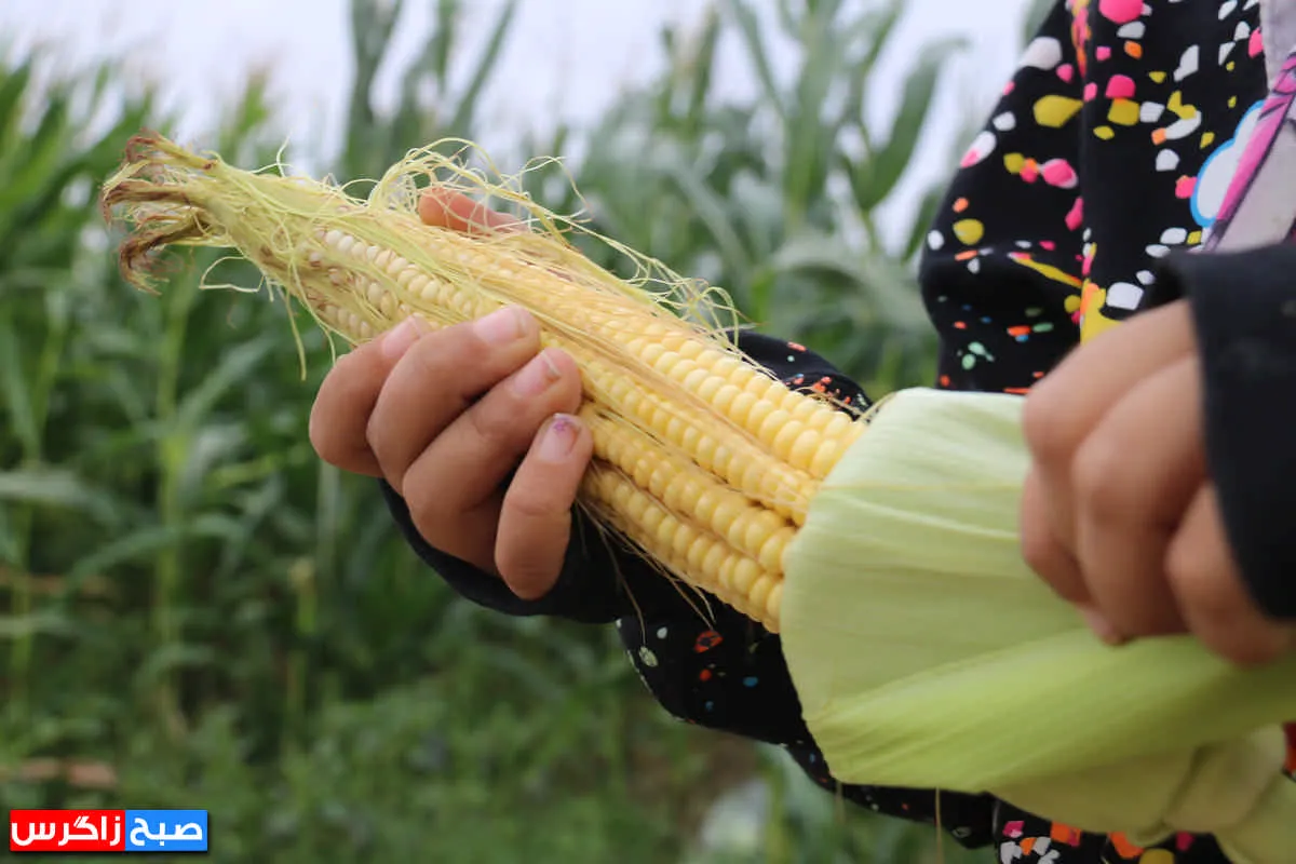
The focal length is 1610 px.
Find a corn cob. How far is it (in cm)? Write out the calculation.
Location: (626, 342)
Edge pixels: (144, 135), (812, 498)
Span in pixels = sqrt((812 - 144)^2 + (498 - 135)^2) = 760 px
Actual span ≈ 16.0 cm
Depth = focal length * actual span / span in pixels = 1610 * 16.0 / 760 = 33.9 cm
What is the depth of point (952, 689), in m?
0.258
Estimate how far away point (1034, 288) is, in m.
0.352
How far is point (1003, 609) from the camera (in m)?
0.255
